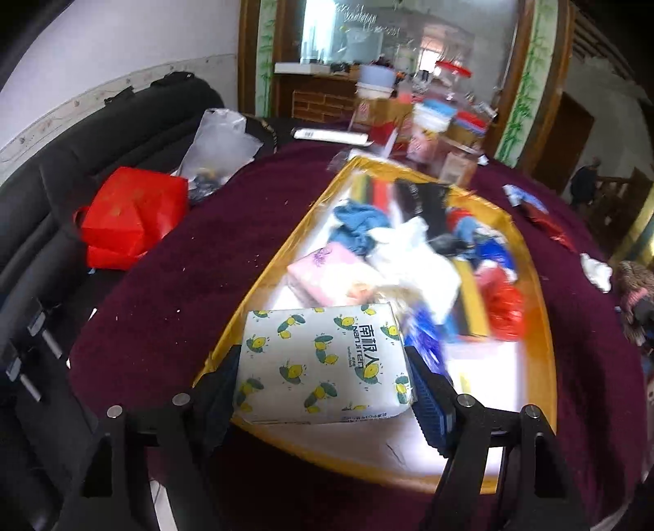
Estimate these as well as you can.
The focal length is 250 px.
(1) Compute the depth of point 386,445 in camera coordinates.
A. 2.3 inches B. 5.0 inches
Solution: B. 5.0 inches
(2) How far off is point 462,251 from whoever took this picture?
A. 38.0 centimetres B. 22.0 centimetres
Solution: B. 22.0 centimetres
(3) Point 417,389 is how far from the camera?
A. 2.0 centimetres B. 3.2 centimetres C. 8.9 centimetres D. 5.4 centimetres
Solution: C. 8.9 centimetres
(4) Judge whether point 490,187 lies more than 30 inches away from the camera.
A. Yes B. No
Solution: B. No
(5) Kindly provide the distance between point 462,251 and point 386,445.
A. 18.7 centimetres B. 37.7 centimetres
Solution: A. 18.7 centimetres
